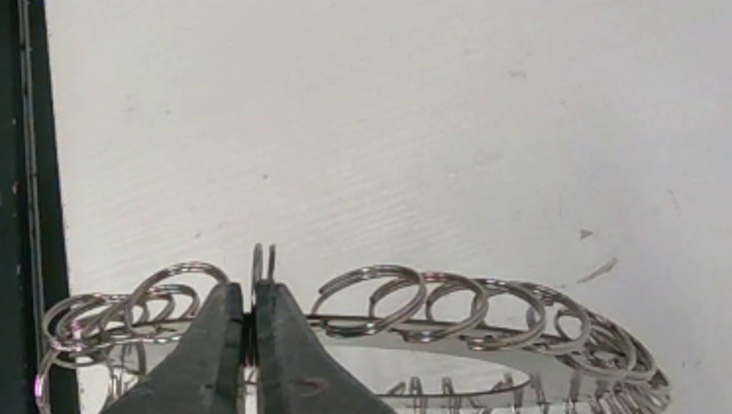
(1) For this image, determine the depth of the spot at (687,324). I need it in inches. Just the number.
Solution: 13.1
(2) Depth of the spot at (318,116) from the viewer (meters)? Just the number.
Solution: 0.394
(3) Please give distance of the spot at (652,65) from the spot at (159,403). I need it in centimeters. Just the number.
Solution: 32.4
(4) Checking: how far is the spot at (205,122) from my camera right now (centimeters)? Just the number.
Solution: 40.6
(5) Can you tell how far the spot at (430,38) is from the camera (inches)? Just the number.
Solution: 15.6
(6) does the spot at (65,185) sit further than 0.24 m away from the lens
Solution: yes
